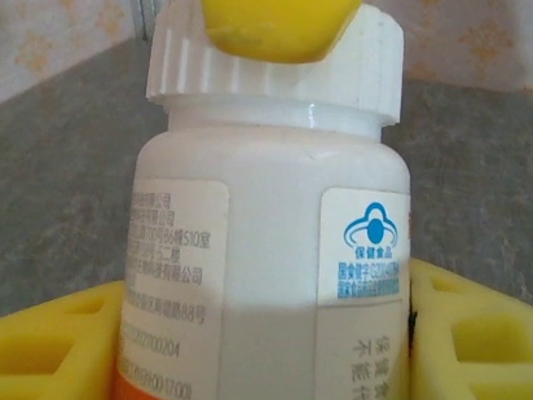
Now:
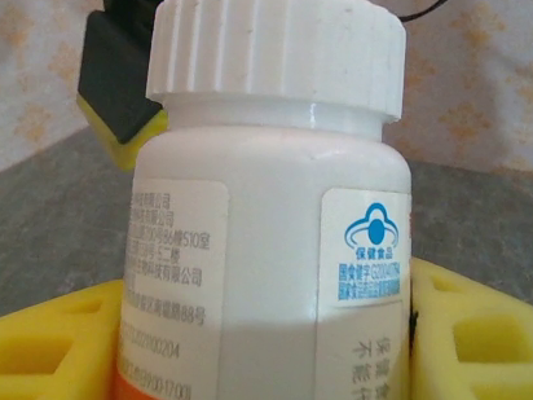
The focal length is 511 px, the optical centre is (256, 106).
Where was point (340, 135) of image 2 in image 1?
moved
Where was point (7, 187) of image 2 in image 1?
[9, 116]
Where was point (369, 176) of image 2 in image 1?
on the gripper
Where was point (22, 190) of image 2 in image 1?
[25, 119]
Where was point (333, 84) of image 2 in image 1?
moved
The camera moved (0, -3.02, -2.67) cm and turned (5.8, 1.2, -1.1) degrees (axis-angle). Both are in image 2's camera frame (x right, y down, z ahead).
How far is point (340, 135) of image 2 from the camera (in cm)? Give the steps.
In image 1: it moved, so can't triangulate
Estimated depth ≈ 6.7 cm
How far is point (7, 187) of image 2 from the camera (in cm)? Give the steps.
In image 1: (9, 116)
Lens distortion: small
Corrected for the turn = (9, 116) rotated by (-5.8, -1.2, 1.1) degrees = (-7, 163)
Shift in y = 163 - 187 = -24 px
Pixels from centre = 163 - 106 = 57 px
Depth = (focal length · move down - pixels from centre · move ahead) / shift = (511 · (-3.02) - 57 · (-2.67)) / (-24) = (-1543.22 - (-152.19)) / (-24) = -1391.03 / (-24) = 58.0 cm
